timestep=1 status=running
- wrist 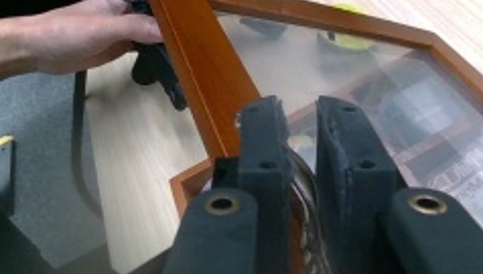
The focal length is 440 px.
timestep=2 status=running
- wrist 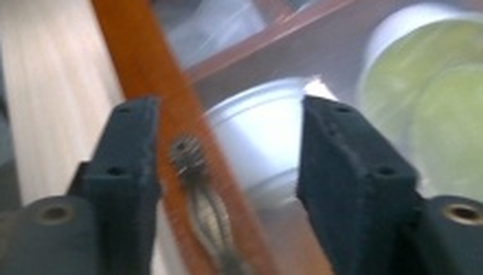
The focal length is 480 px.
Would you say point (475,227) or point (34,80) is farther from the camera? point (34,80)
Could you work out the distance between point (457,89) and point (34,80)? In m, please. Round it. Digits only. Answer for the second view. 0.22
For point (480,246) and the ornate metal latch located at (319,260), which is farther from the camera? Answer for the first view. ornate metal latch located at (319,260)
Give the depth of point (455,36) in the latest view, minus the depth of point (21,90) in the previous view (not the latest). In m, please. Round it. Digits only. -1.68
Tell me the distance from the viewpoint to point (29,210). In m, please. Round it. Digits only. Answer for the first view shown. 1.44
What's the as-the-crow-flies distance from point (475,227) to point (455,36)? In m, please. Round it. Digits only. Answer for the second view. 0.11
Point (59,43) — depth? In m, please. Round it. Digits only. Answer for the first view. 0.35
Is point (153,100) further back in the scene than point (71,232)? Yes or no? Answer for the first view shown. No.
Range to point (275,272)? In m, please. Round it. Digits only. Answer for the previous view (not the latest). 0.09
